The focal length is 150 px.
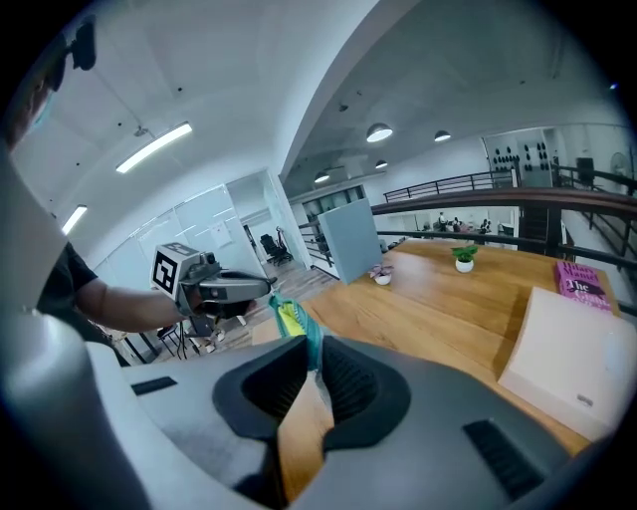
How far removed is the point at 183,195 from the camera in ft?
7.305

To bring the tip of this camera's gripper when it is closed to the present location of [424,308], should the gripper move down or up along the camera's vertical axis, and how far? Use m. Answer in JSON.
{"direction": "down", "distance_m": 0.082}

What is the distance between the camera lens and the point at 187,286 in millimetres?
180

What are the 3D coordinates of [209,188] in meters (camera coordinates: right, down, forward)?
(-2.087, -1.402, 2.385)

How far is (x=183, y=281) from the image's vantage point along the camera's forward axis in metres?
0.178

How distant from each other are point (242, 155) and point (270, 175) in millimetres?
706

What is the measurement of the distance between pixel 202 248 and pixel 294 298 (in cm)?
204.9

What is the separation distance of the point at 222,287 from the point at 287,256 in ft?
16.942

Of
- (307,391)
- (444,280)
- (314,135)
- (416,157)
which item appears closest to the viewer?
(307,391)

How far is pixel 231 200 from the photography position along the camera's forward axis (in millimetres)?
2600

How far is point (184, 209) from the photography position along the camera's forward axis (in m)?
2.277

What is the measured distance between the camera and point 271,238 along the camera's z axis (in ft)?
18.824

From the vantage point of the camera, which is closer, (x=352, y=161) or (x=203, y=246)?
(x=203, y=246)

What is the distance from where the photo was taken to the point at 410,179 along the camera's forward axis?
5.341 metres

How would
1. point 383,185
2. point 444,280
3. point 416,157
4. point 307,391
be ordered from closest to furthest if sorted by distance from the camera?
point 307,391 < point 444,280 < point 416,157 < point 383,185

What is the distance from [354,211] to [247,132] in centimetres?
333.8

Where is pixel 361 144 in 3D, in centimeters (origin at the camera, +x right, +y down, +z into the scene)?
(168.0, -442.1, 477.8)

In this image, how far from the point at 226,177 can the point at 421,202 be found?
10.541 feet

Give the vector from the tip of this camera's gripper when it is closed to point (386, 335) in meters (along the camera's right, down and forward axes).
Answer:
(0.186, 0.138, 0.242)

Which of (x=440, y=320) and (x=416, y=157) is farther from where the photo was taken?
(x=416, y=157)

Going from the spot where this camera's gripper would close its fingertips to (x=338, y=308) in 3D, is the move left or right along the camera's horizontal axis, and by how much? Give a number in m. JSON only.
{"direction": "right", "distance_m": 0.084}

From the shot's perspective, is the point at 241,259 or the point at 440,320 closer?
the point at 440,320

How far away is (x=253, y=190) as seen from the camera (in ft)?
15.784

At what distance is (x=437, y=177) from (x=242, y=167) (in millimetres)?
6358

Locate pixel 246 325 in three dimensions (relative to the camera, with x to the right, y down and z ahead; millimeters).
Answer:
(-1095, 984, 2097)

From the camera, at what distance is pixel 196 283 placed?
187mm

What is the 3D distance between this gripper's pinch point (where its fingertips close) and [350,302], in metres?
0.456
